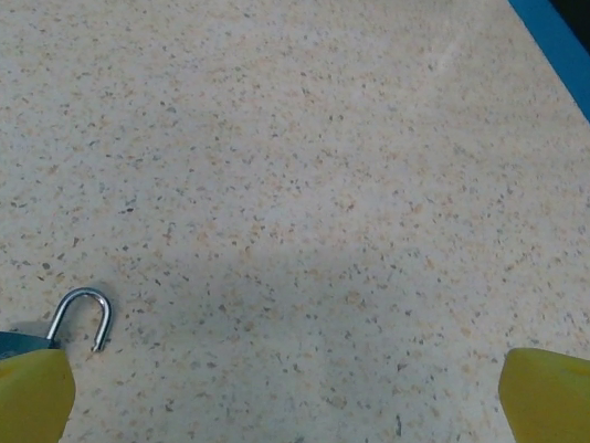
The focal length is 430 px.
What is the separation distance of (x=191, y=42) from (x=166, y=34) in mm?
17

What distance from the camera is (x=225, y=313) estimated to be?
0.617 feet

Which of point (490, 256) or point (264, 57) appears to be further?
point (264, 57)

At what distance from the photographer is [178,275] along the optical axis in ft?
0.629

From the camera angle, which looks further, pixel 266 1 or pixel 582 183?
pixel 266 1

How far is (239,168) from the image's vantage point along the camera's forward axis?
0.229 m

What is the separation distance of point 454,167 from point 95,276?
0.207 meters

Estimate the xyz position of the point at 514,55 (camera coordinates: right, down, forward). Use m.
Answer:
(0.173, -0.131, 0.343)

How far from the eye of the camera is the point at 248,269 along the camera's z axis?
0.201 metres

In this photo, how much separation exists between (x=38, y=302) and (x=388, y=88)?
0.237 metres

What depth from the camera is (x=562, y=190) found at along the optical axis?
10.78 inches

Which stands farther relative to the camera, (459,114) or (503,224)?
(459,114)

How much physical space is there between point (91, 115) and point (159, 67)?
5.3cm

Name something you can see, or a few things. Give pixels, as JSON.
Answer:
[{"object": "padlock", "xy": [21, 345]}]

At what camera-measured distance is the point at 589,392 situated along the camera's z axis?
72 mm

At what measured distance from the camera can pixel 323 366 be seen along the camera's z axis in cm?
18.5

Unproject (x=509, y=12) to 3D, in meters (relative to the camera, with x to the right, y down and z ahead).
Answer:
(0.188, -0.183, 0.377)

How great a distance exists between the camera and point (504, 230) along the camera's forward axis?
246 millimetres
